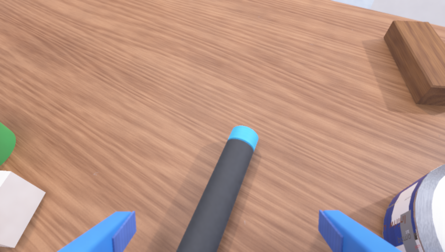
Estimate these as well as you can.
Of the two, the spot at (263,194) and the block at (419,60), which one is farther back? the block at (419,60)
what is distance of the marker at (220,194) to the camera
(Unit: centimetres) 12.1 centimetres
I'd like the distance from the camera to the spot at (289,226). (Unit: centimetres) 12.7 centimetres
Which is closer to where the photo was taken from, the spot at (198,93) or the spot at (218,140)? the spot at (218,140)
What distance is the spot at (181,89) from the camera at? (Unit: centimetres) 19.5 centimetres
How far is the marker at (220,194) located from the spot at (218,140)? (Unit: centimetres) 4.8 centimetres
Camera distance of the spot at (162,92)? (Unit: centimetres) 19.3 centimetres
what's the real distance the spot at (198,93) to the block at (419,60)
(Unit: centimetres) 17.4 centimetres
